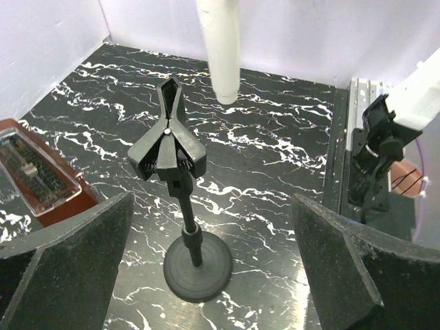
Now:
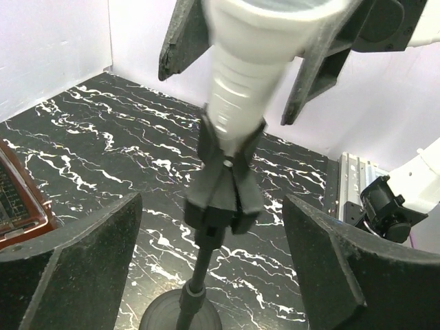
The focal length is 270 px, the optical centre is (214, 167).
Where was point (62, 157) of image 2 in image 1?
[83, 133]
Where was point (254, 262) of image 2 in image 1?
[264, 198]
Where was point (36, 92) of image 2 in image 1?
[48, 78]
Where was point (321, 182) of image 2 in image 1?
[328, 113]
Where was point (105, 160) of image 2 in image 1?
[120, 129]
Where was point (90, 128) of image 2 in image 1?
[102, 103]
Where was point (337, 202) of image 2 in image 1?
[346, 130]
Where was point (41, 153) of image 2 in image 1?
[66, 133]
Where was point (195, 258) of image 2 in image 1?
[210, 201]
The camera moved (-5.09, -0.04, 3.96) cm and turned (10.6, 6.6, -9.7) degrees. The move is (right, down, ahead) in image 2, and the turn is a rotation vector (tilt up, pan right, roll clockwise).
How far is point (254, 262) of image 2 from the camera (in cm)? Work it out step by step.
In image 1: (264, 198)
Lens distortion: small
With the camera's turn undone = (264, 198) rotated by (-10.6, -6.6, 9.7) degrees = (223, 255)
Shift in x = 223 - 254 = -31 px
Pixels from centre = 223 - 214 = 9 px
Depth = (focal length * move right - pixels from centre * move ahead) / shift = (270 * (-5.09) - 9 * 3.96) / (-31) = (-1374.3 - 35.64) / (-31) = -1409.94 / (-31) = 45.5 cm
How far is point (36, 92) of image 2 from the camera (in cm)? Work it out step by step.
In image 1: (48, 78)
Lens distortion: small
With the camera's turn undone = (48, 78) rotated by (-10.6, -6.6, 9.7) degrees = (27, 97)
Shift in x = 27 - 36 = -9 px, too small to triangulate
Estimated depth ≈ 63.8 cm
